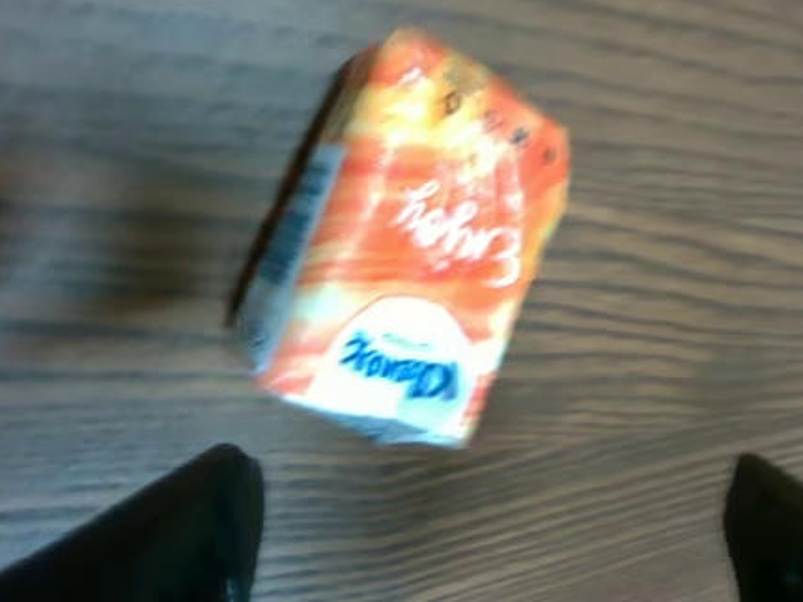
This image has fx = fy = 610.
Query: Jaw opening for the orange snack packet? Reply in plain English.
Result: Around 5cm across.
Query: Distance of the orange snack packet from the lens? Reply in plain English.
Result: Its depth is about 12cm.
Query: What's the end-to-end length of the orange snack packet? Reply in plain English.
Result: Around 8cm long.
